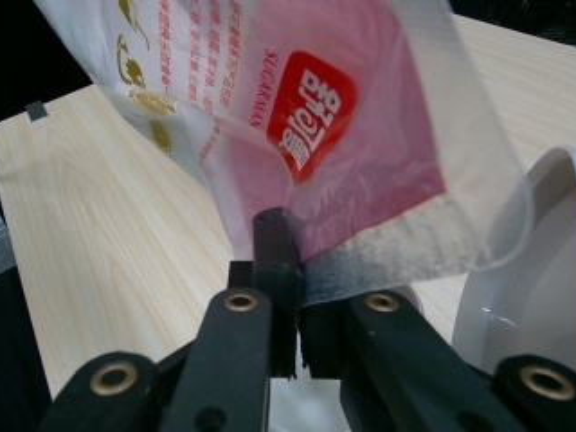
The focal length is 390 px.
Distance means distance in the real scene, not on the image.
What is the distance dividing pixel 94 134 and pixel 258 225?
0.388 meters

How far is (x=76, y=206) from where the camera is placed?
1.125 ft

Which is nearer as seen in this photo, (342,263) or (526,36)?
(342,263)

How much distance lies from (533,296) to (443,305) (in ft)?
0.473

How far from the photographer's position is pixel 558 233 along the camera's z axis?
112mm

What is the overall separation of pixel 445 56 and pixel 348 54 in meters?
0.020

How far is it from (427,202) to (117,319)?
25.3 cm

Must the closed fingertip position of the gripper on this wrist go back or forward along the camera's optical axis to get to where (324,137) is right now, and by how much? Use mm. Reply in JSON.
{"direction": "back", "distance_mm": 25}

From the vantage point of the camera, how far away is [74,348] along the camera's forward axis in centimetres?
25.0

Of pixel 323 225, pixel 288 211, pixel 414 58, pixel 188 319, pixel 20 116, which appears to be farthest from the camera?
pixel 20 116

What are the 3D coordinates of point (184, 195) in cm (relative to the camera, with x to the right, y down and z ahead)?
(-9.3, -1.8, 34.3)

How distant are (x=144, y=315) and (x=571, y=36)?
1.940 m

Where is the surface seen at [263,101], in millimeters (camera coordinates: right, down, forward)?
(-7, -31, 105)

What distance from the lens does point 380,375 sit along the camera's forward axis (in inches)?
2.47

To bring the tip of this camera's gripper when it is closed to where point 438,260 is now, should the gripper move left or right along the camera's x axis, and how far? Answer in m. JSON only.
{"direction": "right", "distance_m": 0.025}

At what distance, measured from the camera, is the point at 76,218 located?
0.332 m

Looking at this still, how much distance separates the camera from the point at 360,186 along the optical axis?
78 mm

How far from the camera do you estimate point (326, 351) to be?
8.2 centimetres

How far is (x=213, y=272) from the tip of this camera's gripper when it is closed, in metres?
0.184

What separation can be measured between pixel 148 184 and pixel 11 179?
15.5 cm

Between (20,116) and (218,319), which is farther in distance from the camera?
(20,116)

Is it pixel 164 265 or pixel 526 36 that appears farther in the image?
pixel 526 36

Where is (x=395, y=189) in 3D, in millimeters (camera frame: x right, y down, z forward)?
(19, -5, 71)

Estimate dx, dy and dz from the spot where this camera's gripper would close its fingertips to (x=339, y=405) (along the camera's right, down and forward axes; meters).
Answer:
(0.029, 0.099, 0.106)

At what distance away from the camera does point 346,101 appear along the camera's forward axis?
0.080m

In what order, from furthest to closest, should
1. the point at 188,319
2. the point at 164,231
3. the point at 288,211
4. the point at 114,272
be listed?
the point at 164,231 > the point at 114,272 > the point at 188,319 > the point at 288,211

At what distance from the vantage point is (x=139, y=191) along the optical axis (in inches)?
13.80
